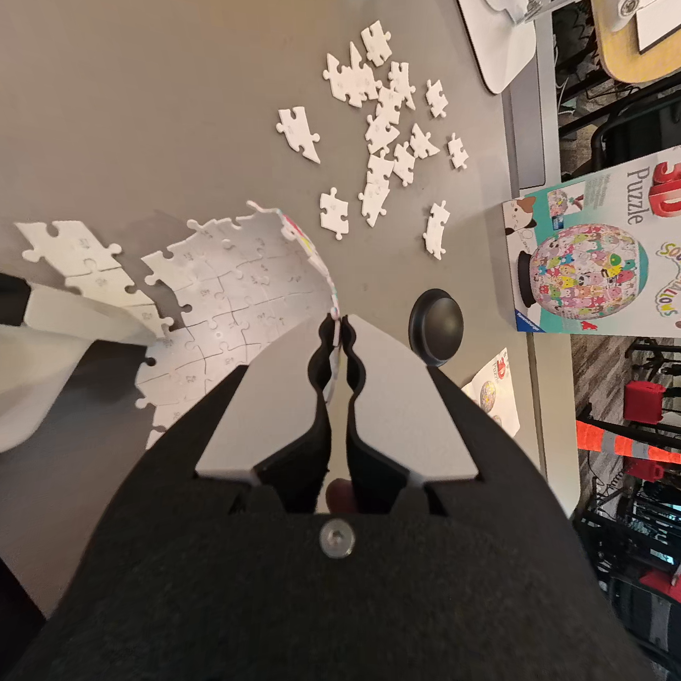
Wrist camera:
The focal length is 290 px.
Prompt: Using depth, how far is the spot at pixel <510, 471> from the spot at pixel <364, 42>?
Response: 344 mm

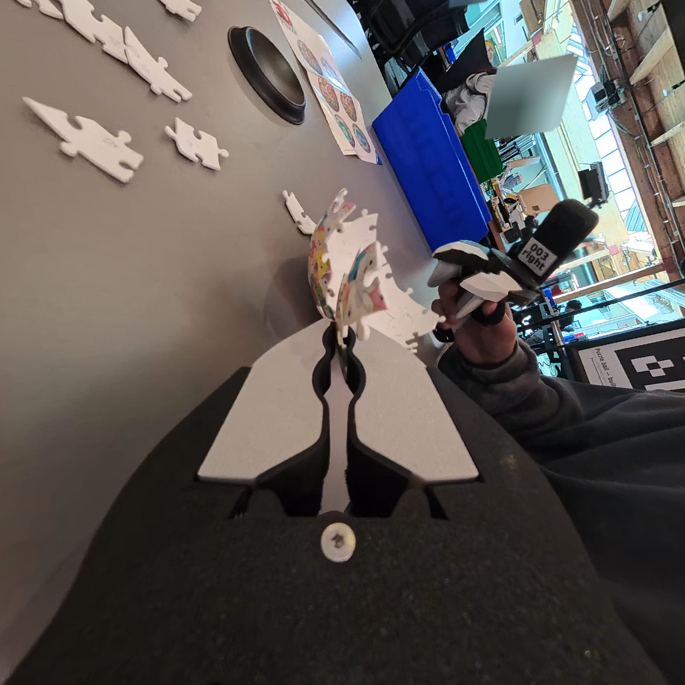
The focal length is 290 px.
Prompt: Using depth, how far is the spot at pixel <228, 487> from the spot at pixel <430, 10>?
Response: 3590 mm

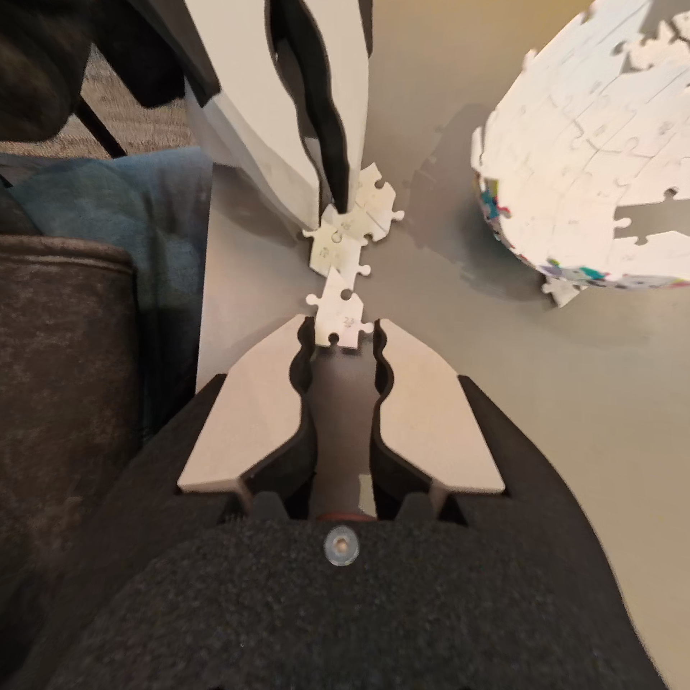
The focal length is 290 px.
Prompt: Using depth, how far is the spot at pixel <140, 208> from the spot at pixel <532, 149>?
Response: 283 mm

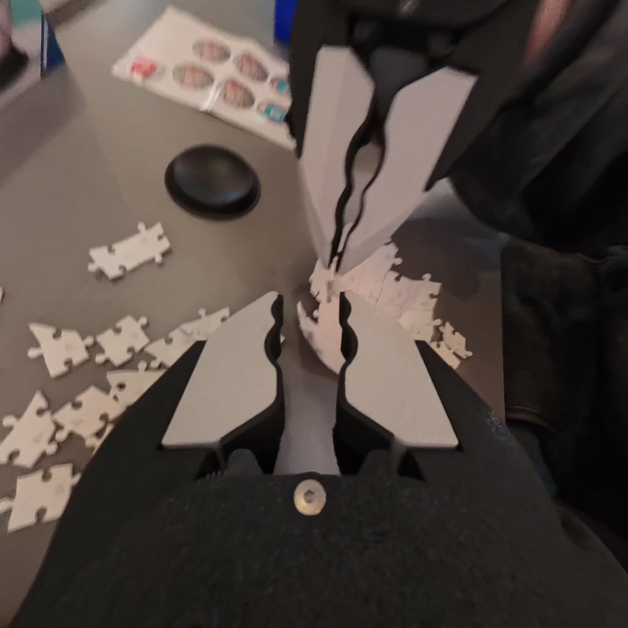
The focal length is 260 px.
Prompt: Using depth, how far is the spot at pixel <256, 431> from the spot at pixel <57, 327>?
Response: 213 mm

